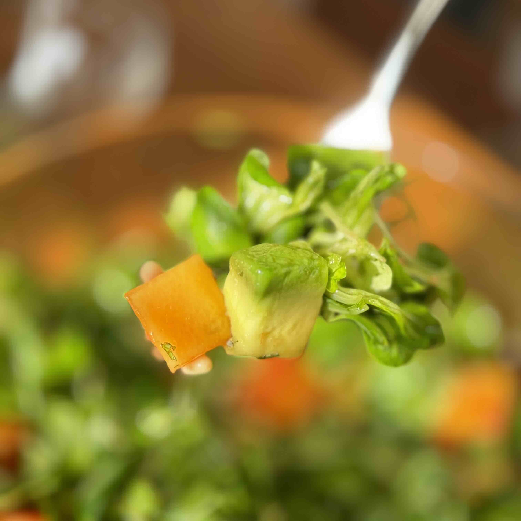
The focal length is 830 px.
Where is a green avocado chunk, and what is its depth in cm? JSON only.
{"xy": [274, 299], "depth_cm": 14.5}
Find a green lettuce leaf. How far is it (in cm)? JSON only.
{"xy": [385, 323], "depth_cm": 15.8}
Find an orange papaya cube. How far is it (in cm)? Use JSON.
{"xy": [182, 312], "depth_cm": 14.9}
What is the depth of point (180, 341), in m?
0.147
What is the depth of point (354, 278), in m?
0.160
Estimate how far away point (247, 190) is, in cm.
16.8
